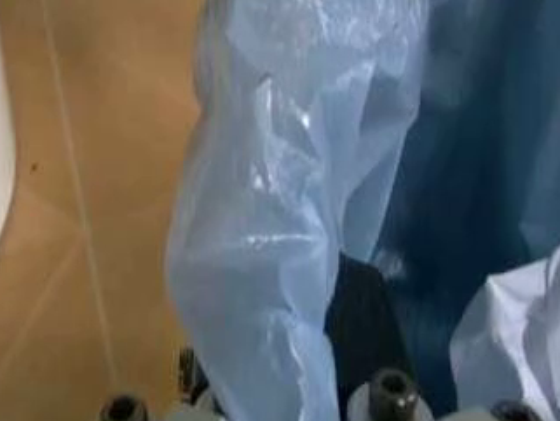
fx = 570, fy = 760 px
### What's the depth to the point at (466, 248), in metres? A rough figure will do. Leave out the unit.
0.22

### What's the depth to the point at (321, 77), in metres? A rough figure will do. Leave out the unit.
0.10

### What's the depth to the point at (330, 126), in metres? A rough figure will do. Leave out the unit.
0.10

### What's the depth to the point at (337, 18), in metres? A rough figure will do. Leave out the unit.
0.10

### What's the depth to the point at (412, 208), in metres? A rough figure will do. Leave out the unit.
0.22

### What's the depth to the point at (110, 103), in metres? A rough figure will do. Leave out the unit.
0.53

